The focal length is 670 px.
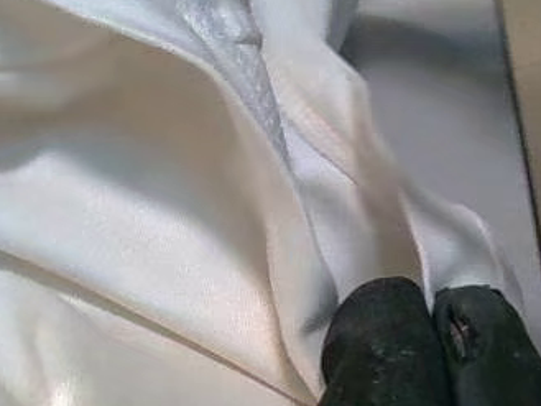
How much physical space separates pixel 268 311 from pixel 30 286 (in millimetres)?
36

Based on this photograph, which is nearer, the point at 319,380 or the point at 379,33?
the point at 319,380

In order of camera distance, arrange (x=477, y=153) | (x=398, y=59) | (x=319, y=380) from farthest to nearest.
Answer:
(x=398, y=59)
(x=477, y=153)
(x=319, y=380)

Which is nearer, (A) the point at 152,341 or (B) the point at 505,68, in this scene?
(A) the point at 152,341

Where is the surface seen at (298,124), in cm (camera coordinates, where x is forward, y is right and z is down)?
(12.0, 0.5, -1.4)

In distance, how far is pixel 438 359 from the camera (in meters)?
0.07

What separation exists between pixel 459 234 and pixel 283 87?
43 mm

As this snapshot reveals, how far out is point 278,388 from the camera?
3.83 inches

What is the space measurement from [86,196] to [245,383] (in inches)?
1.54

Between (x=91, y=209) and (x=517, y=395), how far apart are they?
0.07 m

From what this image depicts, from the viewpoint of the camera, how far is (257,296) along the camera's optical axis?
103mm

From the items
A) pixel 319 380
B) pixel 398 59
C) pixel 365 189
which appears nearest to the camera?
pixel 319 380

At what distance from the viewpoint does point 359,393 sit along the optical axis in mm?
65

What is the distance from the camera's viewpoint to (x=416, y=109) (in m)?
0.20

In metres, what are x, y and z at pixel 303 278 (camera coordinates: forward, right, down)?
(0.097, 0.005, 0.011)

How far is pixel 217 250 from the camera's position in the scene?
0.11 m

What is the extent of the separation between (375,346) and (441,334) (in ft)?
0.04

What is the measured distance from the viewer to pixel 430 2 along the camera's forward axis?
0.813 ft

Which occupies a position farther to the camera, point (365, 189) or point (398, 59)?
point (398, 59)

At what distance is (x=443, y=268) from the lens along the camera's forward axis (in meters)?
0.10

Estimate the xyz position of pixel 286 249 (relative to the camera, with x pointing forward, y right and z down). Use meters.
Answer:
(0.099, 0.003, 0.007)

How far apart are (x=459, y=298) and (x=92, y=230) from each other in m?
0.06

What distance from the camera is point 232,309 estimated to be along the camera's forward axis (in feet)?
0.34
